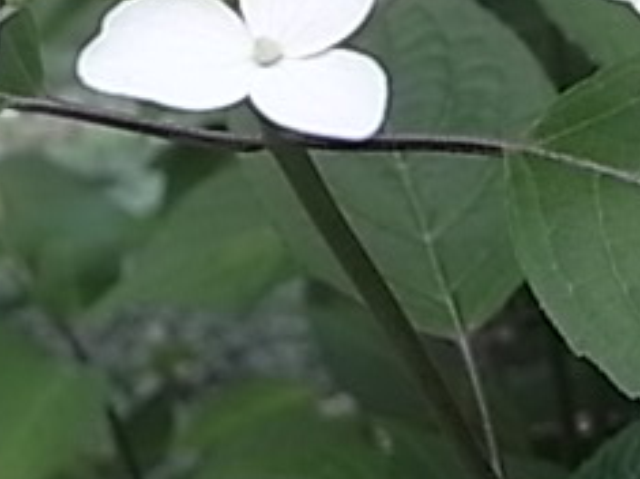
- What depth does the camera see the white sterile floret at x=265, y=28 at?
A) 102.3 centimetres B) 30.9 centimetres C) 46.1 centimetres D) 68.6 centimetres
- B)
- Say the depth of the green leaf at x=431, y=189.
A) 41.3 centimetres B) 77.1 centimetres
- A)
